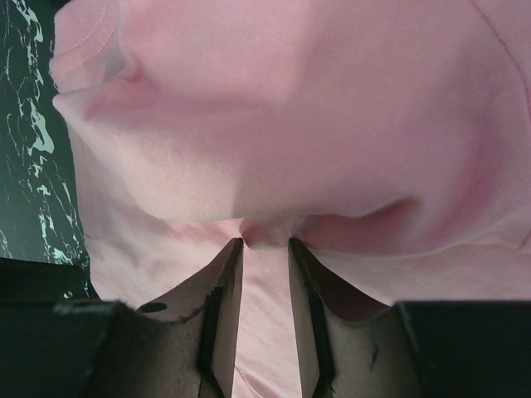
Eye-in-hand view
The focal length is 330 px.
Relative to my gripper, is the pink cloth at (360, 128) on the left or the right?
Right.
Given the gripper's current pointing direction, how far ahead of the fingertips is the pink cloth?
Around 0.008 metres.
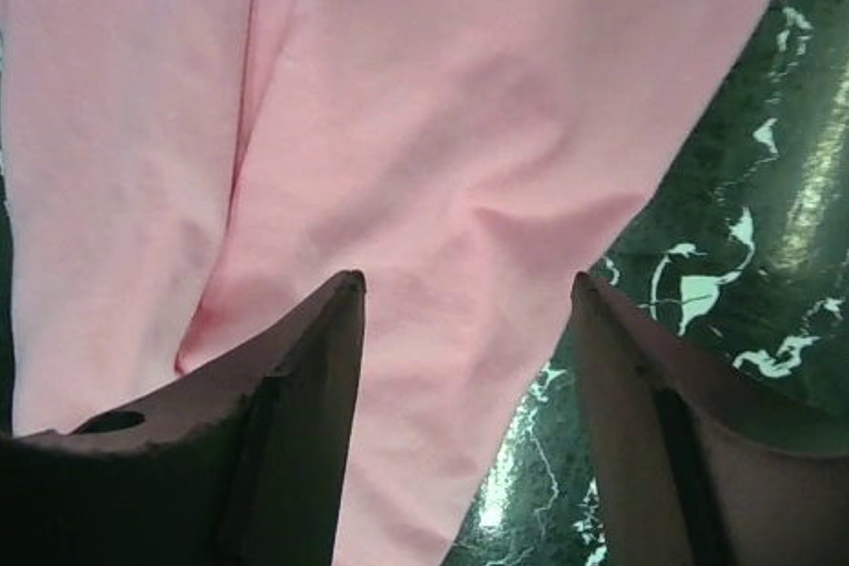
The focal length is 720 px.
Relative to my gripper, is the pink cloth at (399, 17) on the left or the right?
Left.
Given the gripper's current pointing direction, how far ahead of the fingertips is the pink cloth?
Around 0.090 metres.
